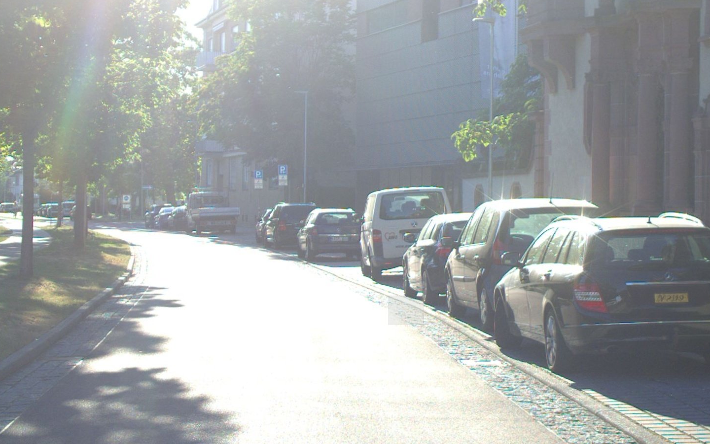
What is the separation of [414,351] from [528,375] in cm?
231

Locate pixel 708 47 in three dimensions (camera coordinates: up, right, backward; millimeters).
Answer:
(3193, 6506, -31193)

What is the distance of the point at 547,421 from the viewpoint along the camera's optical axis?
40.8 feet

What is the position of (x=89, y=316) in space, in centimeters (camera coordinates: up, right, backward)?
(-121, -342, -2173)

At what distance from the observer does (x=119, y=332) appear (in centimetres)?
2003

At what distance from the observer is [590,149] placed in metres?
37.9

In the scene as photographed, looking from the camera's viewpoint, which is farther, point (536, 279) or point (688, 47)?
point (688, 47)

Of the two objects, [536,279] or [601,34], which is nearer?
[536,279]

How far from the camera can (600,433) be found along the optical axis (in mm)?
11846

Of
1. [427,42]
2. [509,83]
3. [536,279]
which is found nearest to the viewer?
[536,279]

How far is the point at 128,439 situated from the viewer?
10.9 m

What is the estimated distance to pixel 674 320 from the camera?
15024mm

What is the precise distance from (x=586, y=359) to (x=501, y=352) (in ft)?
9.12

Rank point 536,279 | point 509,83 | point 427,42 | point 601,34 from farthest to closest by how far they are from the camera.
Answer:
1. point 427,42
2. point 509,83
3. point 601,34
4. point 536,279

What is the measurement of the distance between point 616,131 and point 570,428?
74.4ft

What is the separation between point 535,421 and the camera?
40.4 feet

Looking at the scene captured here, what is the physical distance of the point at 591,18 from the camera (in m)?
37.4

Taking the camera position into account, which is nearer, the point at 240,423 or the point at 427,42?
the point at 240,423

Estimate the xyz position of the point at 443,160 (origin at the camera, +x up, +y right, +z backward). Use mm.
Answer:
(2629, 3781, -72731)

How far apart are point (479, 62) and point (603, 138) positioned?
35.1 m

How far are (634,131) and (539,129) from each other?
1369 centimetres

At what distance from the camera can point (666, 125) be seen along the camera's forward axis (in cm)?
3164

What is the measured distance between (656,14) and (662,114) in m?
1.85
